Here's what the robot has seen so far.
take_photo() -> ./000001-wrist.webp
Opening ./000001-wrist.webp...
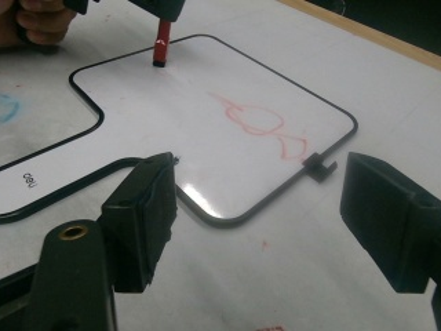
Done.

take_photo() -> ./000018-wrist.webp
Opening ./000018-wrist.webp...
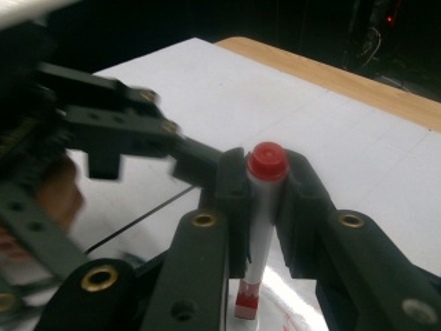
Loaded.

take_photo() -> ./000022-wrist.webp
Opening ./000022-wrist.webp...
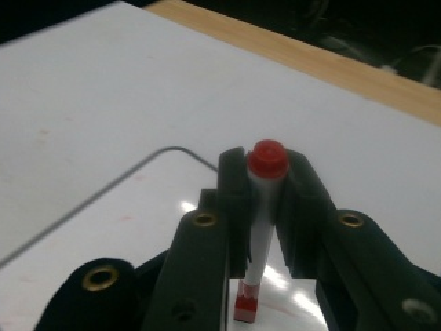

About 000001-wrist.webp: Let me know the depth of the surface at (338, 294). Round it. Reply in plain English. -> 15 centimeters or so.
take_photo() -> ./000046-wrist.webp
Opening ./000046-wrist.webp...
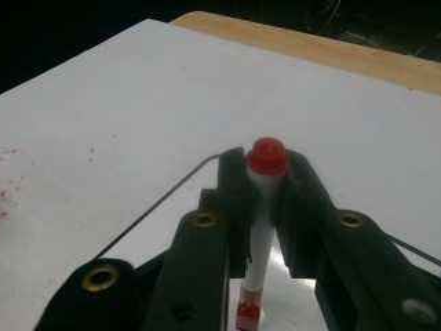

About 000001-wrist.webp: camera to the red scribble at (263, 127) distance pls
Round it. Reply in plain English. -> Approximately 23 centimeters.
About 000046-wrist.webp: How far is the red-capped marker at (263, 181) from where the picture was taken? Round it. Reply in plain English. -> 9 centimeters from the camera.
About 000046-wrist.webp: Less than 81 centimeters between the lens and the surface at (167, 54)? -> yes
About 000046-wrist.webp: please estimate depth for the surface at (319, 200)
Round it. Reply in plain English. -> Roughly 7 centimeters from the viewpoint.
